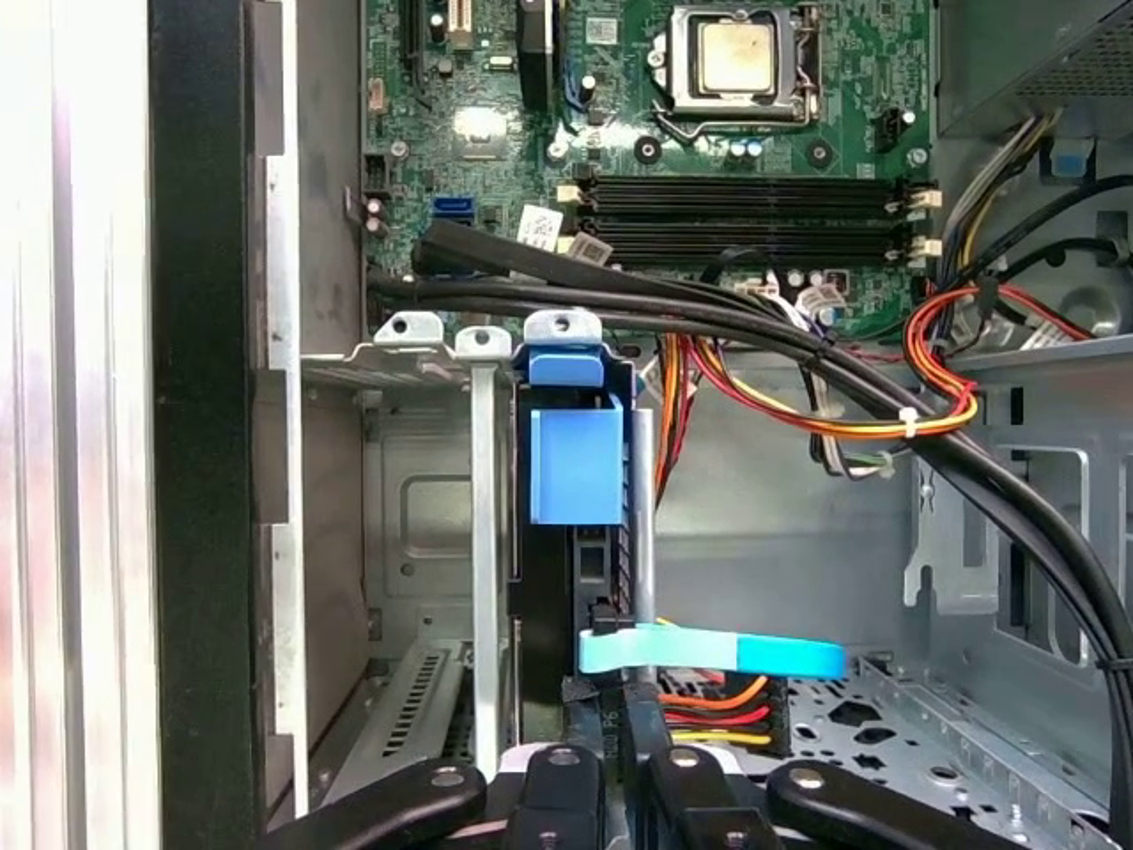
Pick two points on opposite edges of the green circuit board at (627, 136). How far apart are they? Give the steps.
True size ≈ 24.6 cm
Edge pixels: (365, 136), (930, 136)
Apparent size = 930 - 365 = 565 px
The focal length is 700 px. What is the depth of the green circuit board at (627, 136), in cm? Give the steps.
Depth = focal length × true size / apparent size = 700 × 24.6 / 565 = 30.5 cm
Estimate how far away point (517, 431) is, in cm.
16.1
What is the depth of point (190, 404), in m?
0.137
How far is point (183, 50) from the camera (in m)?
0.137
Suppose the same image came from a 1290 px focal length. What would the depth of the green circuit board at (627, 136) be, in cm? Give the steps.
Depth = focal length × true size / apparent size = 1290 × 24.6 / 565 = 56.2 cm
